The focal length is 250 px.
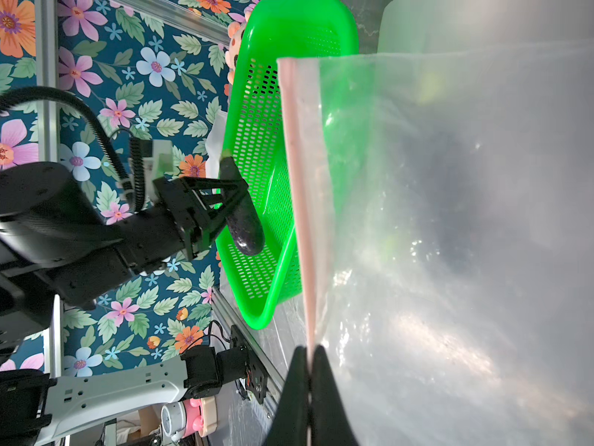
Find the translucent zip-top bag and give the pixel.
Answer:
(475, 231)

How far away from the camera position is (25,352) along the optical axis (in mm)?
626

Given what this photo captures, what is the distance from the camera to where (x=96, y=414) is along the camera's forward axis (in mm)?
392

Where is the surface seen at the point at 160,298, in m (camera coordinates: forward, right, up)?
(0.797, -0.424, -0.219)

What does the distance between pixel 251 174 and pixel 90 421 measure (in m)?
0.431

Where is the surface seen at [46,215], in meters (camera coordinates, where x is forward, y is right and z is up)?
(0.182, -0.178, 0.005)

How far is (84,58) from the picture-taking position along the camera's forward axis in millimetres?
593

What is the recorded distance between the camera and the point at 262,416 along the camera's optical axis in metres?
0.533

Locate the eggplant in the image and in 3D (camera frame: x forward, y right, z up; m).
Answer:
(247,228), at (0.310, -0.060, -0.006)

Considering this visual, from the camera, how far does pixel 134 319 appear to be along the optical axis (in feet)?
2.519

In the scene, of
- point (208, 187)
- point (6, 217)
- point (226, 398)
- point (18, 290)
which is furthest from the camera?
point (226, 398)

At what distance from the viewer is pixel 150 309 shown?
0.788m

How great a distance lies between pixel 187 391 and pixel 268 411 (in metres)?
0.163

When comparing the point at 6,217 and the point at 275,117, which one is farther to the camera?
the point at 275,117

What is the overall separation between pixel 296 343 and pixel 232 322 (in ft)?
0.999

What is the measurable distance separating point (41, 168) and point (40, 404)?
35.4 cm

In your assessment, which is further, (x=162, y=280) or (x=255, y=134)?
(x=162, y=280)

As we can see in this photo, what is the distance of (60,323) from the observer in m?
0.644

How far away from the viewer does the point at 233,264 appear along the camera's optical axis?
444 millimetres

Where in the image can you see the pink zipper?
(297, 193)
